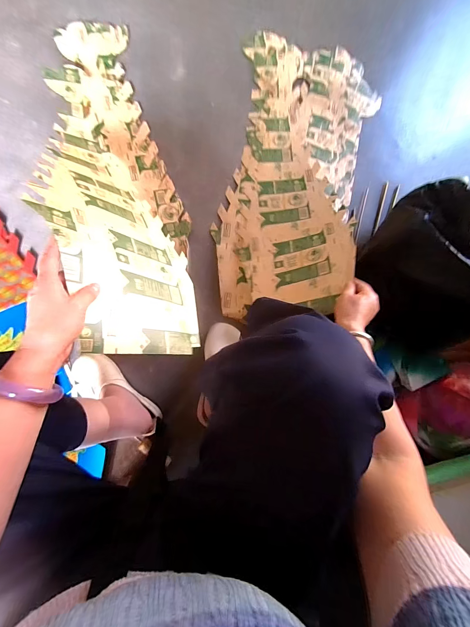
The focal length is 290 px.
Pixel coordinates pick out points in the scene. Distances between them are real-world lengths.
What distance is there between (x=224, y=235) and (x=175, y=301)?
0.289 metres

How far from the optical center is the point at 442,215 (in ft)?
1.877

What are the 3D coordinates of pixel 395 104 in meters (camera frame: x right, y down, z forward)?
(0.456, -0.594, 0.819)

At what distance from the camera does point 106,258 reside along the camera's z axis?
1.336 ft

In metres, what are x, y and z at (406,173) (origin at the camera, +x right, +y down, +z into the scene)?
(0.474, -0.388, 0.797)

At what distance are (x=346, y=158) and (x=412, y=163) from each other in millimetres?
197

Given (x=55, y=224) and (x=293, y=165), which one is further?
(x=293, y=165)

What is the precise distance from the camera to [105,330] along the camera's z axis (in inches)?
14.47

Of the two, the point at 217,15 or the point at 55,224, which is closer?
the point at 55,224

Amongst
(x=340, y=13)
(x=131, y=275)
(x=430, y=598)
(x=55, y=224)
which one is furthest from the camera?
(x=340, y=13)

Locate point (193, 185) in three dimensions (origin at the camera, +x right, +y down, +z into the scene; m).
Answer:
(-0.105, -0.321, 0.723)

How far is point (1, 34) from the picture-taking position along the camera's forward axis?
67.6cm

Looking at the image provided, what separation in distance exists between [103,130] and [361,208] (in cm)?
67.3

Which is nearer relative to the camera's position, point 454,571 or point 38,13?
point 454,571

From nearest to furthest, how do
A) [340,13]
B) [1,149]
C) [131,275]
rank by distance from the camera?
[131,275], [1,149], [340,13]

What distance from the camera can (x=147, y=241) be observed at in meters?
0.516

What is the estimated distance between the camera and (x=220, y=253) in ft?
2.303

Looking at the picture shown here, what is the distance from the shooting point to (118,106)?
0.693 metres

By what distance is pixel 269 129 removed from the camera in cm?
75.0

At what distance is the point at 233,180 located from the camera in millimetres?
727

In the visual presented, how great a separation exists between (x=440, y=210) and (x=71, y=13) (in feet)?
3.201

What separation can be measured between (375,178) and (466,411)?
61.0cm

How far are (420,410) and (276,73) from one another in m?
0.920
